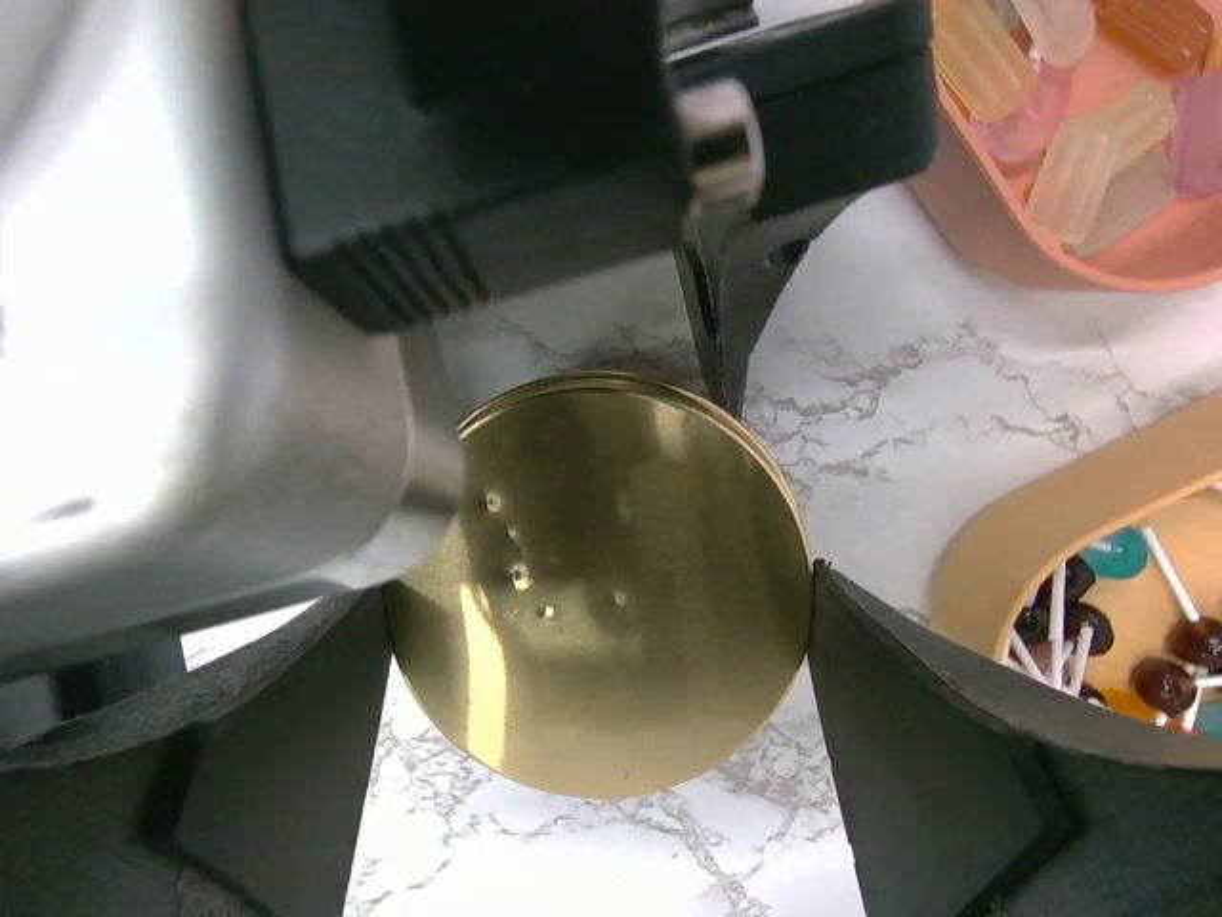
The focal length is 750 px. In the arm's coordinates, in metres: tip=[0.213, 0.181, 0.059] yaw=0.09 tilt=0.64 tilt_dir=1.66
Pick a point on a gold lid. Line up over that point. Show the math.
Gold lid: pixel (600, 631)
Spot straight below the gripper: (598, 564)
Error right in the image ≈ 0.000 m
Error up in the image ≈ -0.008 m
Image right, in the arm's axes = (cos(yaw), sin(yaw)) = (cos(0.09), sin(0.09)) = (0.996, 0.090)
Image up, in the arm's axes = (-sin(yaw), cos(yaw)) = (-0.090, 0.996)
Move = error right · image right + error up · image up = 0.000 · (0.996, 0.090) + (-0.008) · (-0.090, 0.996) = (0.001, -0.008) m
New position = tip + move = (0.213, 0.181) + (0.001, -0.008) = (0.214, 0.173) m
Length of the move = √(0.001² + (-0.008)²) = 0.008 m
Lined up to begin with (within 0.02 m)? 0.008 < 0.02, so yes
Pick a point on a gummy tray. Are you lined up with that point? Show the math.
Gummy tray: pixel (974, 201)
Spot straight below the gripper: (598, 564)
Error right in the image ≈ 0.080 m
Error up in the image ≈ 0.071 m
Image right, in the arm's axes = (cos(yaw), sin(yaw)) = (cos(0.09), sin(0.09)) = (0.996, 0.090)
Image up, in the arm's axes = (-sin(yaw), cos(yaw)) = (-0.090, 0.996)
Move = error right · image right + error up · image up = 0.080 · (0.996, 0.090) + 0.071 · (-0.090, 0.996) = (0.073, 0.078) m
New position = tip + move = (0.213, 0.181) + (0.073, 0.078) = (0.286, 0.259) m
Length of the move = √(0.073² + 0.078²) = 0.107 m
Lined up (within 0.02 m)? 0.107 ≥ 0.02, so no
